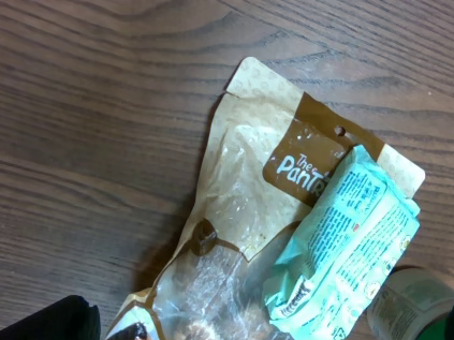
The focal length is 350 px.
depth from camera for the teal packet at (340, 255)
Maybe 21 centimetres.
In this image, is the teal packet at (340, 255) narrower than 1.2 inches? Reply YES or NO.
NO.
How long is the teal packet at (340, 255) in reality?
I'd put the teal packet at (340, 255) at 12 centimetres.
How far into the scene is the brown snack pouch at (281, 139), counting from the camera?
21 centimetres from the camera.
